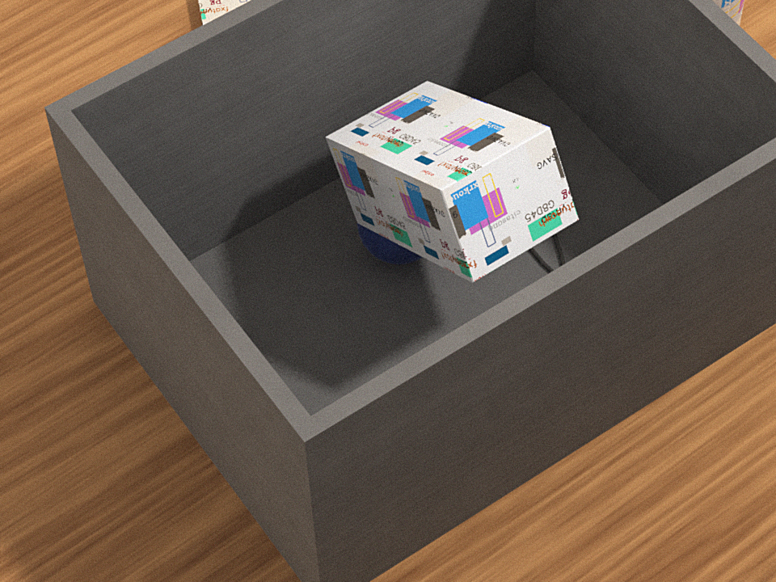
Prompt: What is the distance between the camera and the surface at <626, 93>?
Response: 1.46 m.

Prompt: What is the distance between the camera and the box seen at <453, 179>?
Response: 1.26 m.

Prompt: What is the distance between the camera and the surface at <586, 72>?
Response: 1.49 m.

Prompt: What is the distance between the camera and the surface at <288, 225>?
Response: 1.49 m.

Prompt: What is the distance between the camera and the surface at <322, 73>?
Response: 1.41 m.

Prompt: What is the distance between the camera and the surface at <225, 556>?
Response: 1.34 m.

